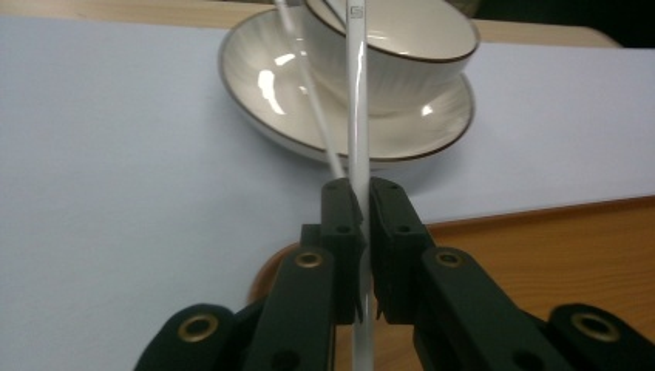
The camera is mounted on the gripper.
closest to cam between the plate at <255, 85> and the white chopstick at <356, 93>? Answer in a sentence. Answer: Of the plate at <255, 85> and the white chopstick at <356, 93>, the one in front from the camera's view is the white chopstick.
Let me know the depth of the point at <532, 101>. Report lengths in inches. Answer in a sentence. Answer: The point at <532, 101> lies at roughly 12 in from the camera.
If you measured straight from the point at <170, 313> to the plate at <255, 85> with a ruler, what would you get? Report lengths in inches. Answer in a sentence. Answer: The distance from the point at <170, 313> to the plate at <255, 85> is 6 in.
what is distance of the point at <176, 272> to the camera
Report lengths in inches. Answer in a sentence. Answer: The range from the camera to the point at <176, 272> is 6 in.
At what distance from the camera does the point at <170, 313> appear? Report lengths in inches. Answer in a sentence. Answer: The range from the camera to the point at <170, 313> is 6 in.
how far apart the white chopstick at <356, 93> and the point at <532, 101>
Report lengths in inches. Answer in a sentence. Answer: Taking depth into account, the white chopstick at <356, 93> and the point at <532, 101> are 11 in apart.
